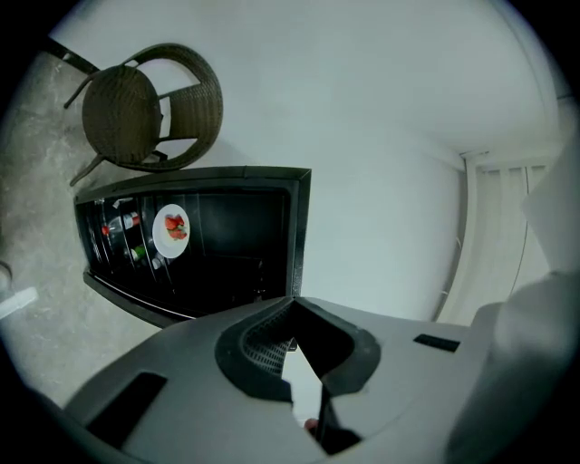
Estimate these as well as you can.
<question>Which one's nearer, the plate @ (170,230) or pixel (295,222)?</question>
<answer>pixel (295,222)</answer>
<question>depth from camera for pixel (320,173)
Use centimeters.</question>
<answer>76.8 centimeters</answer>
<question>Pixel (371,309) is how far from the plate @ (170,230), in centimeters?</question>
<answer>136.6 centimeters</answer>
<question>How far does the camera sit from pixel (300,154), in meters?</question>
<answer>0.743 meters</answer>
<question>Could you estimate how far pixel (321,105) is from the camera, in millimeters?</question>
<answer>665 millimeters</answer>
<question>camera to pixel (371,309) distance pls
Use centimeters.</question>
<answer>95.6 centimeters</answer>
